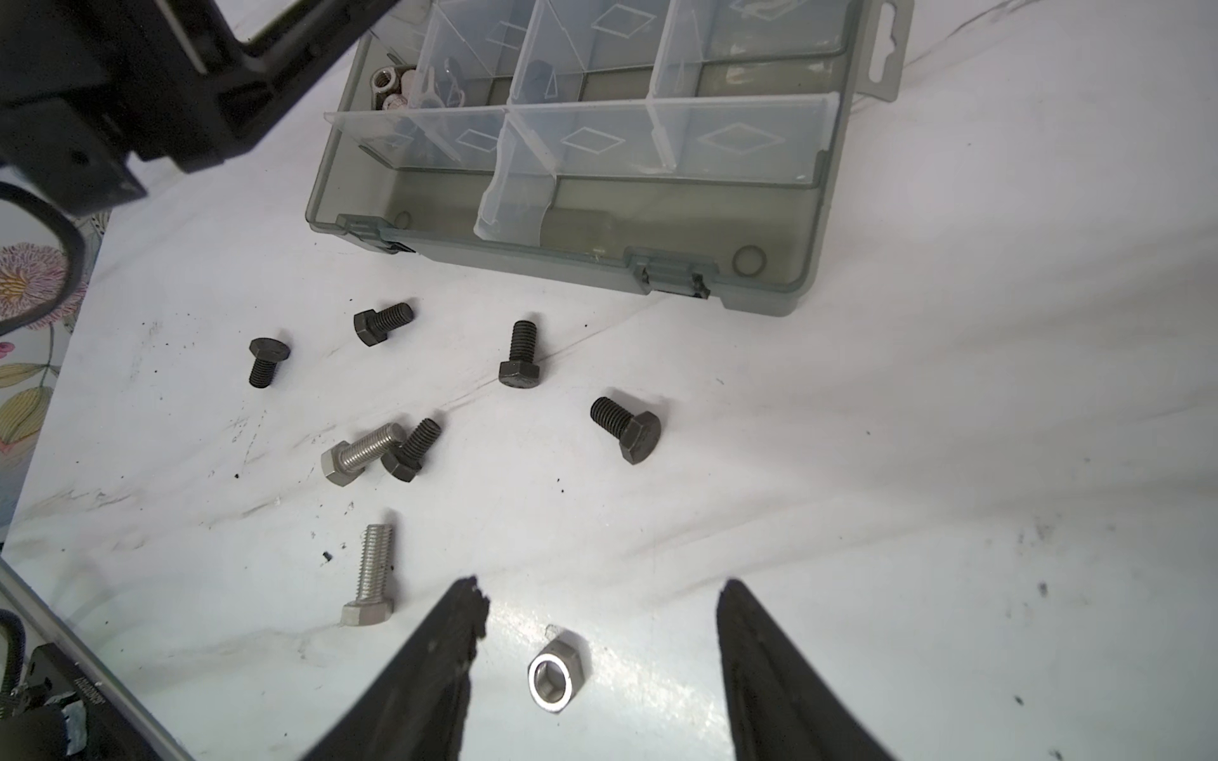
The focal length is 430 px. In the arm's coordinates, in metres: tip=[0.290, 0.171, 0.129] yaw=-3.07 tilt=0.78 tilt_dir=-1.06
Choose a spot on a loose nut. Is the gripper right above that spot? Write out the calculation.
Loose nut: pixel (560, 678)
Spot straight below the gripper: (685, 527)
Gap right in the image ≈ -0.065 m
Gap up in the image ≈ -0.069 m
Image right, in the arm's axes = (cos(yaw), sin(yaw)) = (cos(-3.07), sin(-3.07)) = (-0.997, -0.072)
Image up, in the arm's axes = (-sin(yaw), cos(yaw)) = (0.072, -0.997)
Move = gap right × image right + gap up × image up = -0.065 × (-0.997, -0.072) + (-0.069) × (0.072, -0.997) = (0.060, 0.073) m
Target = tip + move = (0.290, 0.171) + (0.060, 0.073) = (0.350, 0.244) m
Distance to move = √(0.060² + 0.073²) = 0.094 m
Lined up (within 0.02 m)? 0.094 ≥ 0.02, so no
